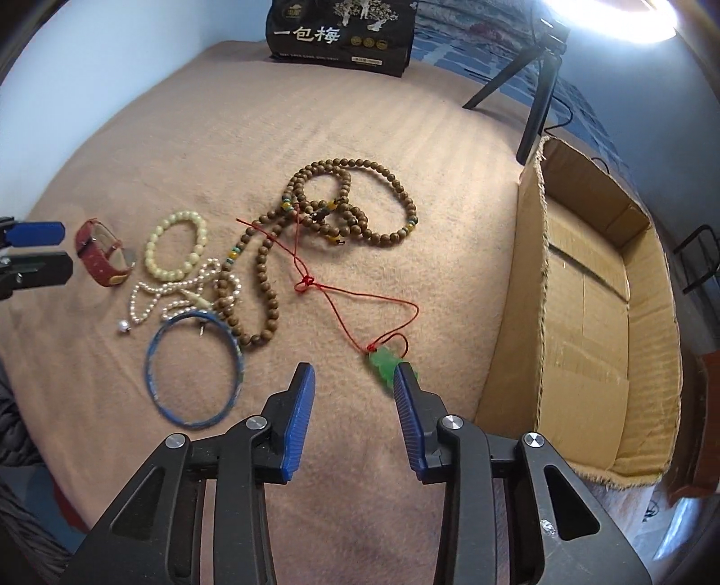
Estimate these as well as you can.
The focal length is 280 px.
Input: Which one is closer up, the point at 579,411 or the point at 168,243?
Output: The point at 579,411.
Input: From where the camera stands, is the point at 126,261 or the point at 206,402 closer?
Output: The point at 206,402.
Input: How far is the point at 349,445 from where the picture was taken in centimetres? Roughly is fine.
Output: 13 centimeters.
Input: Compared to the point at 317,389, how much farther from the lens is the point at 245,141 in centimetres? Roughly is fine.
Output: 8 centimeters.
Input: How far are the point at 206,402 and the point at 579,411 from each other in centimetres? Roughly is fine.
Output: 24 centimeters.
